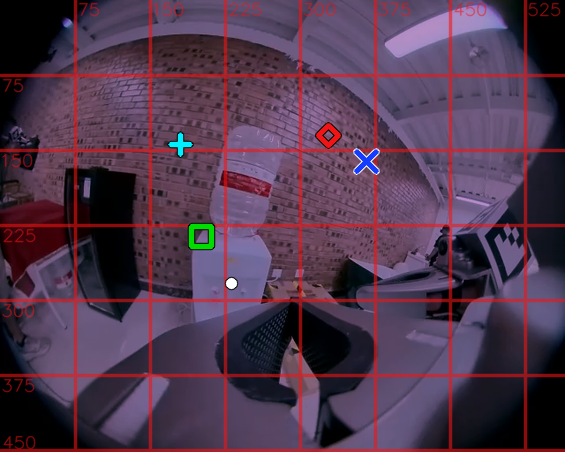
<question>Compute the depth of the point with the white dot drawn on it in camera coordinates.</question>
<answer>469 mm</answer>
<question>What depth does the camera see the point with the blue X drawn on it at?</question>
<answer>1203 mm</answer>
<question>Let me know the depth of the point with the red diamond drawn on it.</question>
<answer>997 mm</answer>
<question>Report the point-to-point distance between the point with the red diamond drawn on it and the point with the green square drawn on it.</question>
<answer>1220 mm</answer>
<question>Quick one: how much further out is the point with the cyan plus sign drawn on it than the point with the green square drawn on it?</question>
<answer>204 mm</answer>
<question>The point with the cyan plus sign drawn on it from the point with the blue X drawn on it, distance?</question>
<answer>1674 mm</answer>
